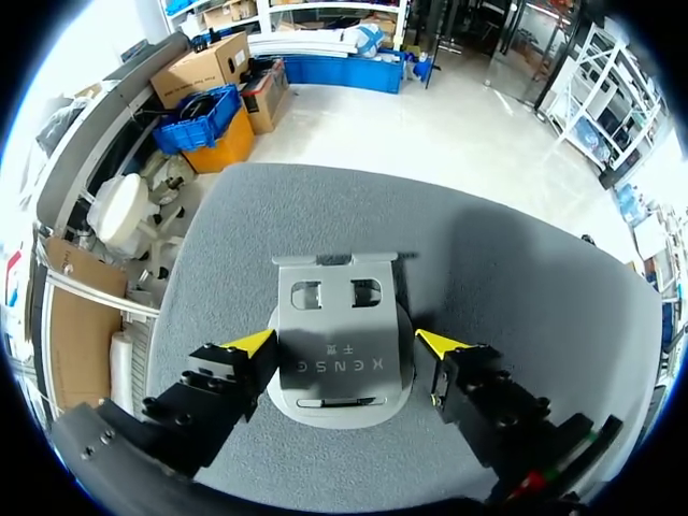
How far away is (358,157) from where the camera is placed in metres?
1.125

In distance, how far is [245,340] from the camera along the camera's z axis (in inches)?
3.38

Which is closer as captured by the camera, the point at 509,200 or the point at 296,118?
the point at 509,200

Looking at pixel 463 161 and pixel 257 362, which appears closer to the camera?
pixel 257 362

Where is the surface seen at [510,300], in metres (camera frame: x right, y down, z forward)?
(0.114, 0.034, 0.125)

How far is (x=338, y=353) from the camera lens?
0.315 ft

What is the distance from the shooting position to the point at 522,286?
0.422 feet

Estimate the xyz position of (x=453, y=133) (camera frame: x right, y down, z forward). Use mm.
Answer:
(718, -796, 1255)

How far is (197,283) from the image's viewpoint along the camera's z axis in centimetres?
12.3

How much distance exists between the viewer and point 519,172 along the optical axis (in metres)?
1.172

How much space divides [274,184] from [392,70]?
5.688 ft

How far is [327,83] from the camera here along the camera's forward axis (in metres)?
1.427

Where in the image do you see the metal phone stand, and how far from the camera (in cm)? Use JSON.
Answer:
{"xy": [332, 316], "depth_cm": 10.2}

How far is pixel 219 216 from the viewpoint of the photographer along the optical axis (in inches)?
5.55

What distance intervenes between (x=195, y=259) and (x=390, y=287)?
0.414ft

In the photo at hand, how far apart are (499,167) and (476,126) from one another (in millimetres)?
433

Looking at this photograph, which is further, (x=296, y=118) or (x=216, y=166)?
(x=296, y=118)

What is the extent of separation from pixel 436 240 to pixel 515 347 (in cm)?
9.6
